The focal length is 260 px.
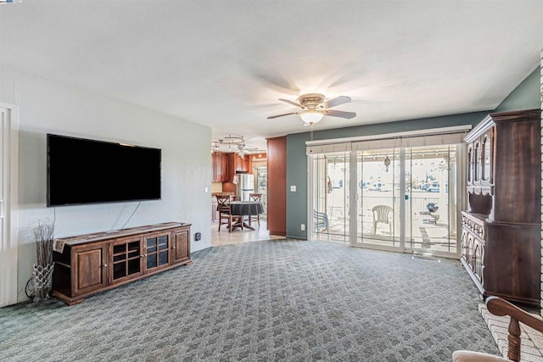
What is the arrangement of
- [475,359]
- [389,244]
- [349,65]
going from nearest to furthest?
[475,359] → [349,65] → [389,244]

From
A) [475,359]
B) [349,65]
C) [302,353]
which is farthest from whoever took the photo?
[349,65]

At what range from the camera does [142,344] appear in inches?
83.7

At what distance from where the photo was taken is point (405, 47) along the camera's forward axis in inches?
91.5

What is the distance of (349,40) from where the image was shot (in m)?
2.21

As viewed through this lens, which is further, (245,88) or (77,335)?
(245,88)

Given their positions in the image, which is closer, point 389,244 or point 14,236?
point 14,236

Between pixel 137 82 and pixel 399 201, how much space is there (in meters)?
4.76

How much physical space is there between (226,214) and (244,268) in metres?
3.56

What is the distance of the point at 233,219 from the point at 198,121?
3743mm

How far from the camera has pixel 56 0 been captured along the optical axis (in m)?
1.76

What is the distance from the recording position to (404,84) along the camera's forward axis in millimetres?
3184

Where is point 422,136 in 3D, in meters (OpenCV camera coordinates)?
(2.74, -0.80, 4.81)

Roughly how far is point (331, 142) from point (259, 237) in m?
2.80

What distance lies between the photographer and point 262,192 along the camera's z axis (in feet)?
34.1

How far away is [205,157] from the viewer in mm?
5426

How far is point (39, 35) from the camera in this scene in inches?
85.4

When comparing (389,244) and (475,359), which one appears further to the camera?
(389,244)

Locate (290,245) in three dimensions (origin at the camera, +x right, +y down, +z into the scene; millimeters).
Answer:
(402, 1356, 5562)

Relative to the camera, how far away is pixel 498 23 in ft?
6.53

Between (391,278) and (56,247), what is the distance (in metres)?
4.13

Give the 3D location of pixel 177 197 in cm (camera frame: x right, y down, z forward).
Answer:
(-170, 31, 479)

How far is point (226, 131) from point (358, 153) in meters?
2.94
